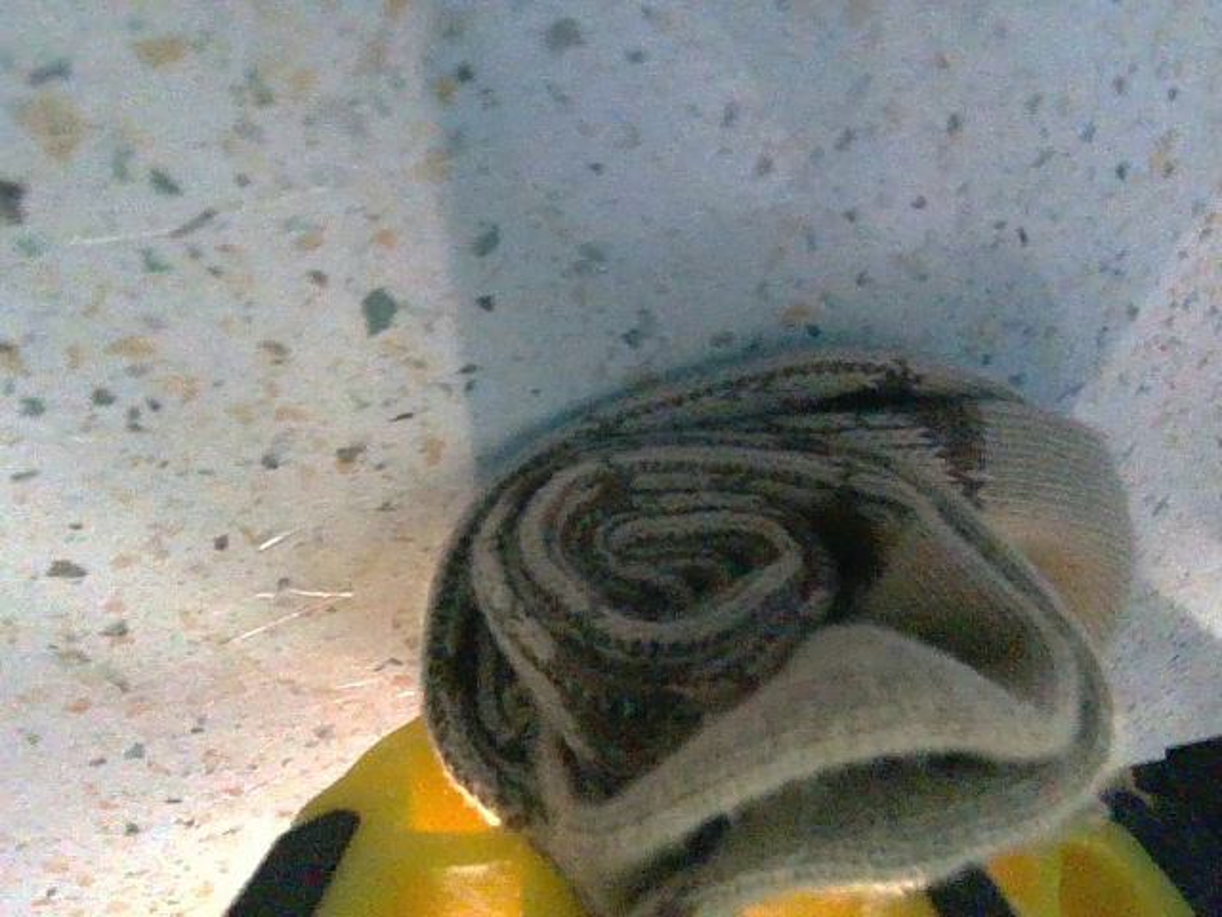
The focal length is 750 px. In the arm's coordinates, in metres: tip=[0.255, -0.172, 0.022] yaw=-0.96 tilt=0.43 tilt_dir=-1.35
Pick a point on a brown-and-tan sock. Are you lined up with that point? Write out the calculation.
Brown-and-tan sock: pixel (764, 612)
Going straight down, the gripper lands at: (577, 637)
Offset right in the picture ~ 0.012 m
Offset up in the picture ~ 0.026 m
Picture right, in the arm's axes = (cos(yaw), sin(yaw)) = (cos(-0.96), sin(-0.96)) = (0.574, -0.819)
Picture up, in the arm's axes = (-sin(yaw), cos(yaw)) = (0.819, 0.574)
Move = offset right * picture right + offset up * picture up = 0.012 * (0.574, -0.819) + 0.026 * (0.819, 0.574) = (0.028, 0.005) m
Goal = tip + move = (0.255, -0.172) + (0.028, 0.005) = (0.283, -0.167) m
Distance to move = sqrt(0.028**2 + 0.005**2) = 0.028 m
Lined up (within 0.02 m)? 0.028 >= 0.02, so no
